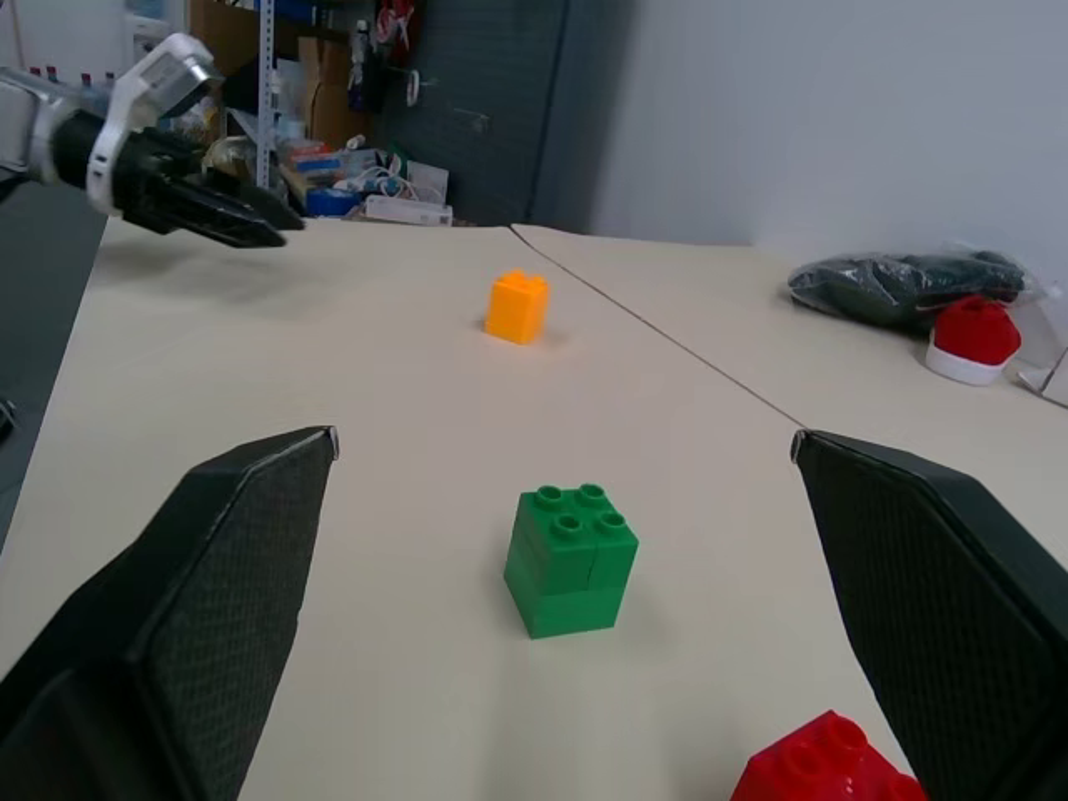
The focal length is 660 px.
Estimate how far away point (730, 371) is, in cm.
46.3
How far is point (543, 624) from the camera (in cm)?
20.8
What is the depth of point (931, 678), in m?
0.069
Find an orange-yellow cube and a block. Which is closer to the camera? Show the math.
Orange-yellow cube: pixel (521, 296), depth ≈ 43.0 cm
Block: pixel (573, 549), depth ≈ 19.9 cm
Compare the depths: 19.9 < 43.0
Closer: block
